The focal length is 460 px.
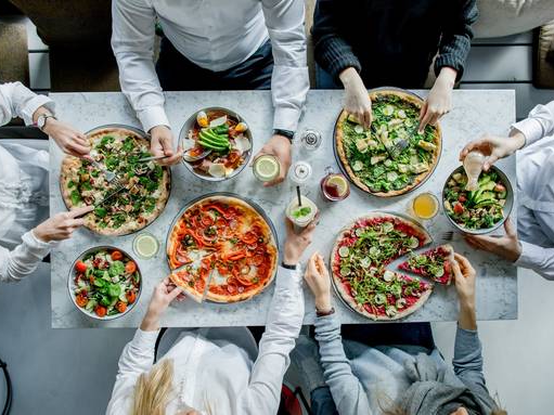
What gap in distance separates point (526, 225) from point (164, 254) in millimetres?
1431

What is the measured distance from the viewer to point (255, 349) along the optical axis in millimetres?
1905

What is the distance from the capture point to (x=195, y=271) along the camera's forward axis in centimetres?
170

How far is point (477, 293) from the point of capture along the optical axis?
1.73m

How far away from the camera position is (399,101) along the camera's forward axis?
174cm

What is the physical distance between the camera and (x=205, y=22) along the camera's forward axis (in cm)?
163

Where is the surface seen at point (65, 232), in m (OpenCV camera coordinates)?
(-0.75, 0.09, 1.63)

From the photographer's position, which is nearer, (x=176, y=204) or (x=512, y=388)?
(x=176, y=204)

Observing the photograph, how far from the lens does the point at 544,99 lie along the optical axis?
2.23 m

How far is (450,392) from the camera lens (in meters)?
1.52

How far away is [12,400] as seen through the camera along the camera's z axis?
228 cm

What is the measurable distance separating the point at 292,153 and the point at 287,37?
411 mm

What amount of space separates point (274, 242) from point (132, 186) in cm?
56

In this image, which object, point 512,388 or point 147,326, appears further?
point 512,388

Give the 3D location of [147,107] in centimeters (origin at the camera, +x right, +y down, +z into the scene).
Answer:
(-46, -36, 165)

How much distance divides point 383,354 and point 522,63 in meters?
1.53

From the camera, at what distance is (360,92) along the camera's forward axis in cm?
168

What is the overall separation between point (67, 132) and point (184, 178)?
0.45m

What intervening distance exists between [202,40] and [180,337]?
3.79ft

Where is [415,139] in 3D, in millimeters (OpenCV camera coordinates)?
(511, -252, 1723)
